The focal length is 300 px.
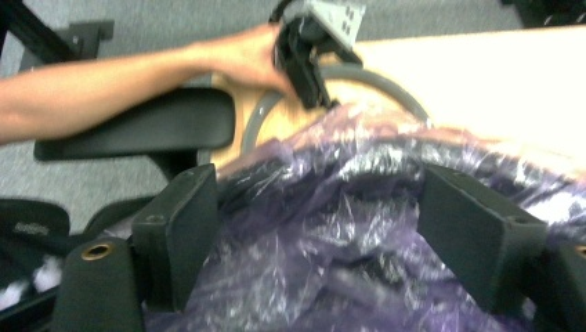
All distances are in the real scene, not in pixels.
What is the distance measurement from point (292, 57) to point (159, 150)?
209 millimetres

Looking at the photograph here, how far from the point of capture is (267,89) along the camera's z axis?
43.0cm

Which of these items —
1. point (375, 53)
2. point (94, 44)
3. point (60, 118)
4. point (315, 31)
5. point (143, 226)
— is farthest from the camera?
point (94, 44)

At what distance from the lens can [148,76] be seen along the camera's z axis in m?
0.38

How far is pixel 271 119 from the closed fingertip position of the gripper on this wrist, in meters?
0.31

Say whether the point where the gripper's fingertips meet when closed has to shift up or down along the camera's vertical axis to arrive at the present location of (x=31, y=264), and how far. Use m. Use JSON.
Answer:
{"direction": "down", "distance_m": 0.095}

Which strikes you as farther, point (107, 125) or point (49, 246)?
point (107, 125)

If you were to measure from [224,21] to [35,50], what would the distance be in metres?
0.69

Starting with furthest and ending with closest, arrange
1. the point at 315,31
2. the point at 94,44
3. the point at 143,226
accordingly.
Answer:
the point at 94,44
the point at 315,31
the point at 143,226

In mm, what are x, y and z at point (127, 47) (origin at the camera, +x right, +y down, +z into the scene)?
(-684, -497, 1244)

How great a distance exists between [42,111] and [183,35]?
1041mm

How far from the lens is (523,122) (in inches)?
16.09

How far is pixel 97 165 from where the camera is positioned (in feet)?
3.55

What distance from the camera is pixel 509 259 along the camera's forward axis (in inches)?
2.64

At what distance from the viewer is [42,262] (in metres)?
0.32

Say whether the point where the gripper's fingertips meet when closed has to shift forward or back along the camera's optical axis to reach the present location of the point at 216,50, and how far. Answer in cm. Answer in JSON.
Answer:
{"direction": "forward", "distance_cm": 25.4}

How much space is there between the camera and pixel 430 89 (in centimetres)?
42.9

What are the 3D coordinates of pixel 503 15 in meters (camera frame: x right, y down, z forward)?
(0.911, -0.648, 1.278)

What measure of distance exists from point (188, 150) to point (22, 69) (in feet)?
4.06

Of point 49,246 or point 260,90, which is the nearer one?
point 49,246

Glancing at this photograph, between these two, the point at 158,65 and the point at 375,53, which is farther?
the point at 375,53

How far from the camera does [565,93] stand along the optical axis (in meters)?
0.42

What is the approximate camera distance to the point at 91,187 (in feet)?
3.46

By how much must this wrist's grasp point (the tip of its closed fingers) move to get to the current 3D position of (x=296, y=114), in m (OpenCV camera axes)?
(-0.002, -0.081, 0.304)

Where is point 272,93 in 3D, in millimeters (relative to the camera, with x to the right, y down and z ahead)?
(-26, -102, 419)

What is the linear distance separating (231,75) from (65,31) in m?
1.32

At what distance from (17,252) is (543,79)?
0.70 meters
